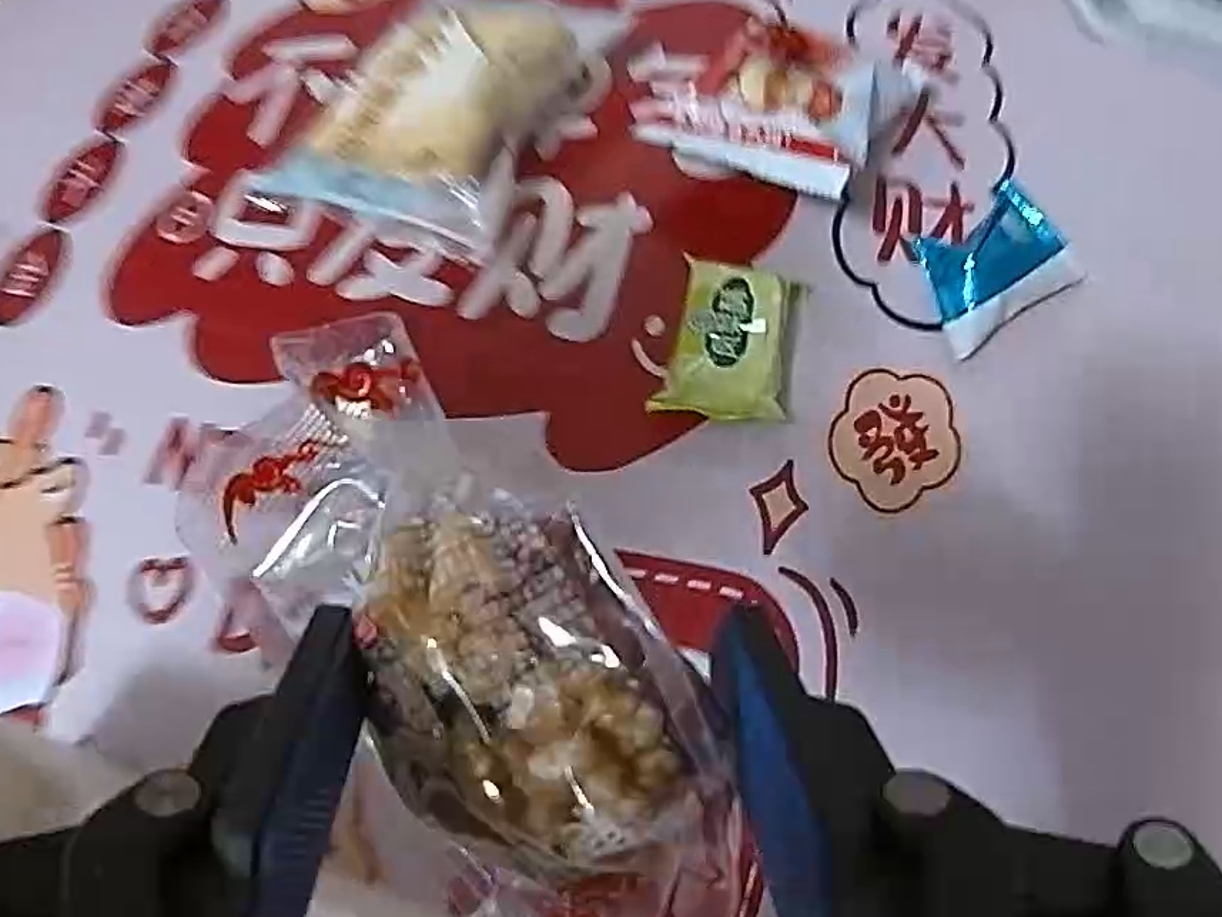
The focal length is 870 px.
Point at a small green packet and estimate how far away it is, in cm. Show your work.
Location: (727, 337)
Edges: (676, 337), (789, 352)
Size in the image = √((789 - 676)² + (352 - 337)²) = 114 px
Actual size ≈ 4.1 cm
Depth = focal length · actual size / size in the image = 870 · 4.1 / 114 = 31.3 cm
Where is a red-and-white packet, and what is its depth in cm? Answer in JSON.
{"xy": [762, 101], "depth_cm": 31.6}
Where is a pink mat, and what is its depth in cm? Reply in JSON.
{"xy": [1175, 488], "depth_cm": 26.4}
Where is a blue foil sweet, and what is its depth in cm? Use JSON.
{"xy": [990, 264], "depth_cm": 29.5}
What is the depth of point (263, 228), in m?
0.397
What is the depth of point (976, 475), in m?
0.285
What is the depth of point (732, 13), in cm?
41.3
